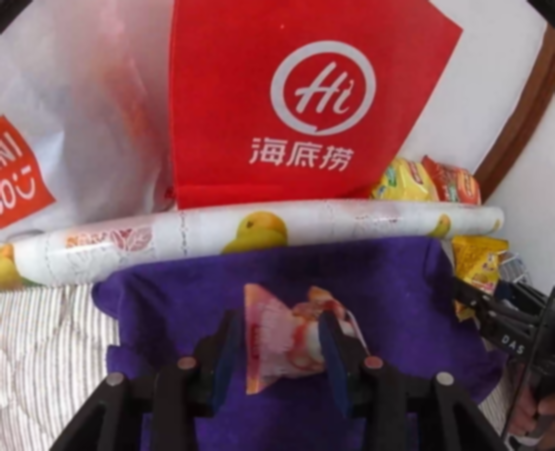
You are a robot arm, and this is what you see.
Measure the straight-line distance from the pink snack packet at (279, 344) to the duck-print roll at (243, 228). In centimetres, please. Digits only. 8.7
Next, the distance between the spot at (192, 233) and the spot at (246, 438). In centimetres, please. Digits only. 15.6
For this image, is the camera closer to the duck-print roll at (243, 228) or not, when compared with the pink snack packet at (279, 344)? no
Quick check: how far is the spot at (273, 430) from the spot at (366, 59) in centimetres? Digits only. 28.1
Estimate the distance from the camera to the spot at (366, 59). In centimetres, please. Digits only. 14.5
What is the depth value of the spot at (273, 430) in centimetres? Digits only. 13.2
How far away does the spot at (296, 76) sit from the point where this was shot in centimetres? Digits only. 15.2
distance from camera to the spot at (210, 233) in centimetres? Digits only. 17.7
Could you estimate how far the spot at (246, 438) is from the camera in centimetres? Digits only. 12.3
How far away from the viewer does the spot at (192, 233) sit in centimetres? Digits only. 17.2
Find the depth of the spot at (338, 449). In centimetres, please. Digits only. 12.5
